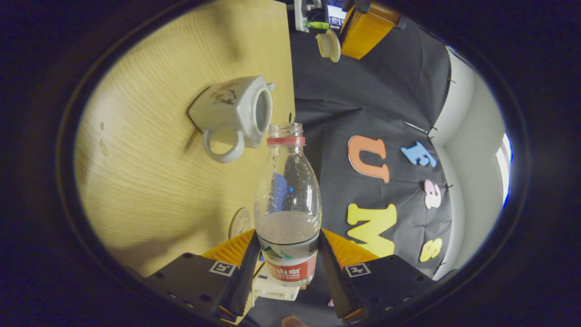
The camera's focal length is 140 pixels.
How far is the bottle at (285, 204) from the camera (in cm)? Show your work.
Physical size: about 5.4 cm
Edge pixels: (254, 204), (320, 204)
Apparent size = 320 - 254 = 66 px
Distance from the camera = focal length * physical size / apparent size = 140 * 5.4 / 66 = 11.5 cm
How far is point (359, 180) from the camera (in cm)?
71.0
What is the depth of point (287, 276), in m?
0.111
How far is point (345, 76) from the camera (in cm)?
67.9
